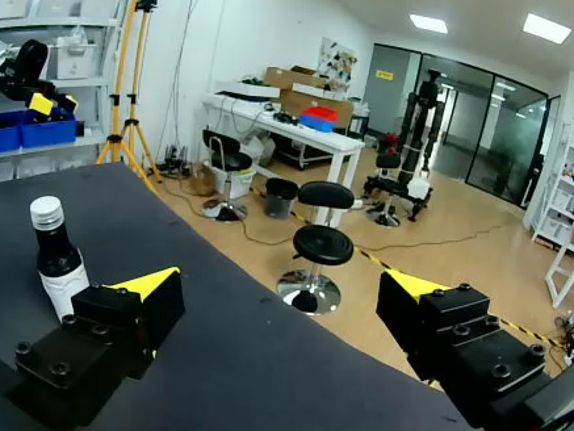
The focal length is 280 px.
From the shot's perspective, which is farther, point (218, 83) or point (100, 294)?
point (218, 83)

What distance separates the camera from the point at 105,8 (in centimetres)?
113.0

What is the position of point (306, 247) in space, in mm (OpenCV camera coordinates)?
(95, 156, 1333)

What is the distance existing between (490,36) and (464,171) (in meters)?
2.57

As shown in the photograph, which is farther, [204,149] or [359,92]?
[359,92]

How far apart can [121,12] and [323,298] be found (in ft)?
7.34

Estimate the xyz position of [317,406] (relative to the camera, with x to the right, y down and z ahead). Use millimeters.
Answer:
(40, 258, 305)

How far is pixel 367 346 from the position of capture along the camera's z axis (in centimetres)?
127.0

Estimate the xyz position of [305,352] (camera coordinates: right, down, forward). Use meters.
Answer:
(0.028, 0.209, 0.383)

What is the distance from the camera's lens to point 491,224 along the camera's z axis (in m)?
3.00

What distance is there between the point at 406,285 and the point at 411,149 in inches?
117.58

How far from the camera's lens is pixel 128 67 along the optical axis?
176.4 cm

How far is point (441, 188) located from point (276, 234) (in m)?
3.20

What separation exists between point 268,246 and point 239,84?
137.0cm

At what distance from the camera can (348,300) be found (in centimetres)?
157.2

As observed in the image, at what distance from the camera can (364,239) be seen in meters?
2.23

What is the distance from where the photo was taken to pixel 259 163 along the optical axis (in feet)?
10.05

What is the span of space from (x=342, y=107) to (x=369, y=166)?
1.30 metres

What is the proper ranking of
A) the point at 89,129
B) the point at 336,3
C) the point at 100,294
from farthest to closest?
1. the point at 336,3
2. the point at 89,129
3. the point at 100,294

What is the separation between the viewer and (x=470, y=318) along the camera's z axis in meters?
0.07

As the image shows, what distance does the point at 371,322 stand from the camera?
1.43 meters

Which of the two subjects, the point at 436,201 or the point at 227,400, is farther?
the point at 436,201

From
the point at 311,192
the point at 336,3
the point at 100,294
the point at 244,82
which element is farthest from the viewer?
the point at 336,3
